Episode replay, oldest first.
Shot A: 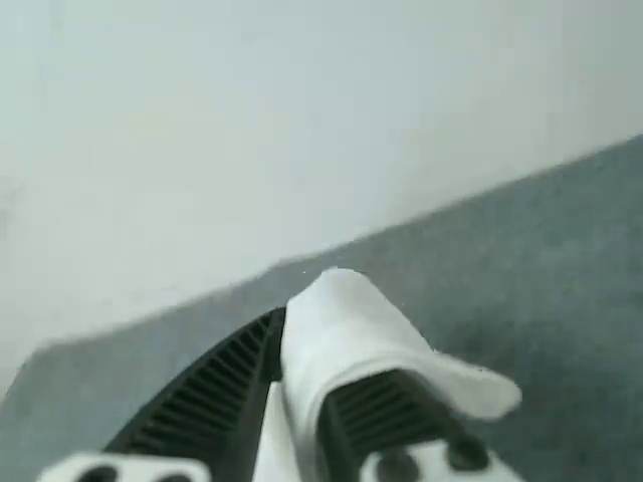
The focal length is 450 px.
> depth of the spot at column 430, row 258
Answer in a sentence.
The spot at column 430, row 258 lies at roughly 18.5 inches from the camera.
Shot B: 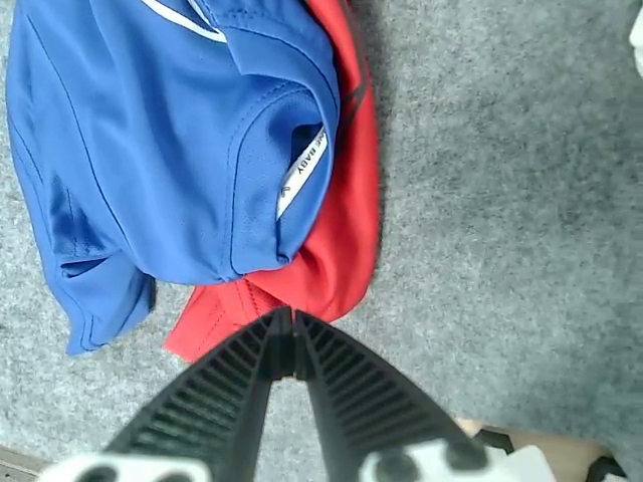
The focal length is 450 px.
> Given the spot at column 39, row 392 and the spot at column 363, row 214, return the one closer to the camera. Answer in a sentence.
In the comparison between the spot at column 39, row 392 and the spot at column 363, row 214, the closer to the camera is the spot at column 363, row 214.
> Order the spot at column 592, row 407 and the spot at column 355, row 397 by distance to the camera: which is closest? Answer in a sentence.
In this photo, of the spot at column 592, row 407 and the spot at column 355, row 397, the one closer to the camera is the spot at column 355, row 397.
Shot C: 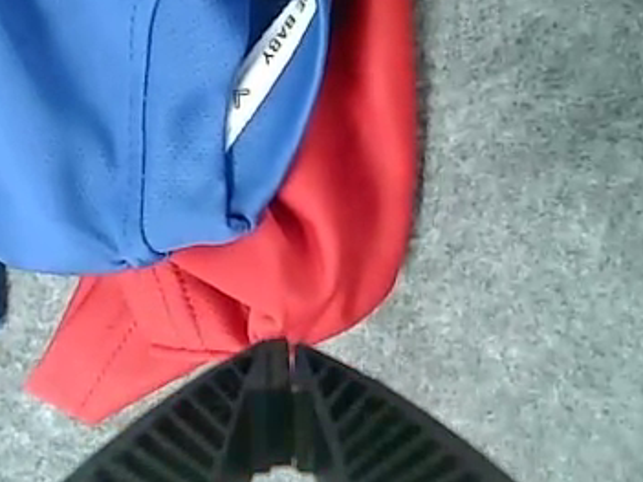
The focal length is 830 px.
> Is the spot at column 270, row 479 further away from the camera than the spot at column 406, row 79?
Yes.
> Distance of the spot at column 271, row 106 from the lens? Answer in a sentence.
The depth at the spot at column 271, row 106 is 7.3 inches.
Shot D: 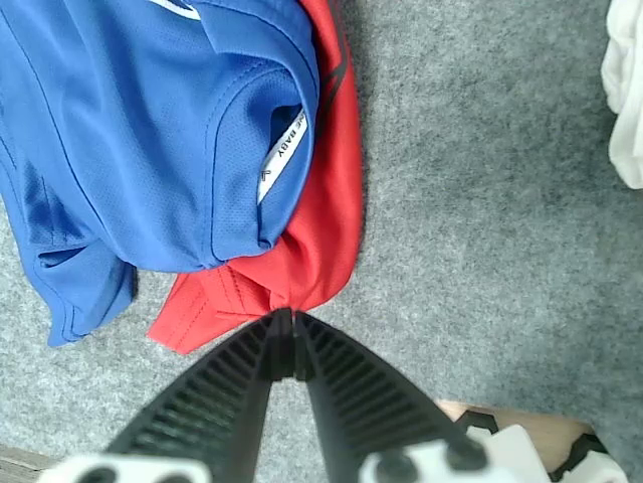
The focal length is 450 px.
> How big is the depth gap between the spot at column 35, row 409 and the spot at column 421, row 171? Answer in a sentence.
The range offset of the spot at column 35, row 409 beyond the spot at column 421, row 171 is 2.3 inches.
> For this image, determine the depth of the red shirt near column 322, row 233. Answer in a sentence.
The red shirt near column 322, row 233 is at a depth of 7.8 inches.
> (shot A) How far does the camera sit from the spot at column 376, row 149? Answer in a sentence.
The camera is separated from the spot at column 376, row 149 by 19.2 inches.
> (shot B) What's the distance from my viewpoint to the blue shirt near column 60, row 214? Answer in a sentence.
The blue shirt near column 60, row 214 sits 9.2 inches from the camera.
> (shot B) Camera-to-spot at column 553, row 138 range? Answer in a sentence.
The spot at column 553, row 138 is at a depth of 8.0 inches.
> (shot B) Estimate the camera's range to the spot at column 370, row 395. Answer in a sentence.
The camera sees the spot at column 370, row 395 at a depth of 3.7 inches.
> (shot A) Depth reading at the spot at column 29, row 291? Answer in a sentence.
The picture puts the spot at column 29, row 291 at a depth of 22.5 inches.
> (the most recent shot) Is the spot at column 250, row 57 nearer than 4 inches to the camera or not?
No.
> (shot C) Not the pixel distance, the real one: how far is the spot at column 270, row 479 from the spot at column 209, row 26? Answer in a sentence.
Between the spot at column 270, row 479 and the spot at column 209, row 26, the distance is 5.4 inches.
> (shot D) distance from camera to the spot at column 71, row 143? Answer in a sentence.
The spot at column 71, row 143 lies at roughly 7.4 inches from the camera.
